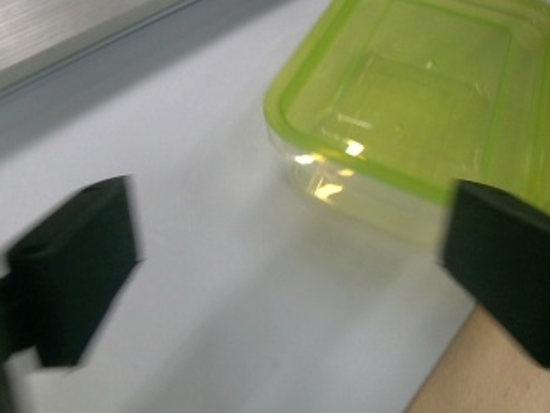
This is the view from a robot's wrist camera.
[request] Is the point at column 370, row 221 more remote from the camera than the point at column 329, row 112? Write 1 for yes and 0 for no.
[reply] 0
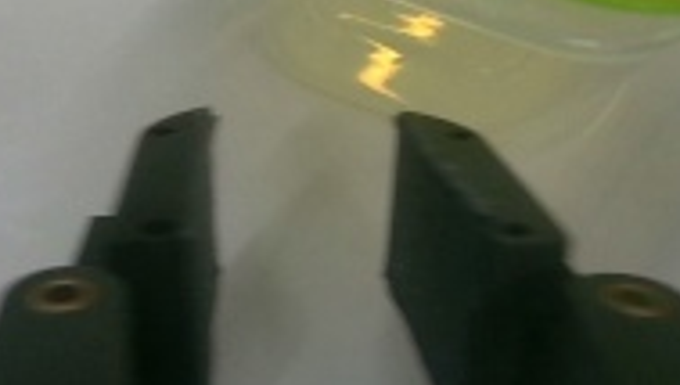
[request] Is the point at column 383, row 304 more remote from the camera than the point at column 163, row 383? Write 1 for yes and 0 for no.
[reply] 1
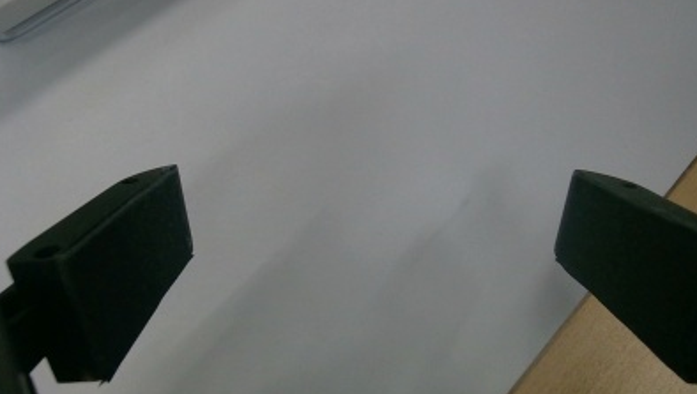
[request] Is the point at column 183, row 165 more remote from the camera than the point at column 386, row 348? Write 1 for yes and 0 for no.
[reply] 1
